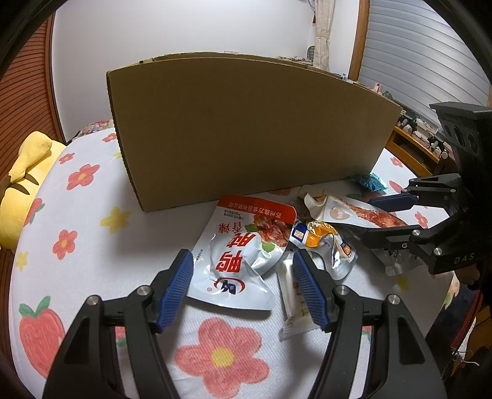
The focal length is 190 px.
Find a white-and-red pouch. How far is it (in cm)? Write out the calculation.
Pixel: (245, 237)
Endpoints: (197, 241), (277, 261)
Apparent span = √((277 - 197)² + (261 - 241)²) = 82 px
Physical span ≈ 6.1 cm
Distance = focal length × physical span / apparent span = 190 × 6.1 / 82 = 14.1 cm
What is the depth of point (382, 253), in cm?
13.3
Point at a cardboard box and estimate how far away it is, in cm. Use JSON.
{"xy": [207, 126], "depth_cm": 11.6}
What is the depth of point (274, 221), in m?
0.140
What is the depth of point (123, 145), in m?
0.103
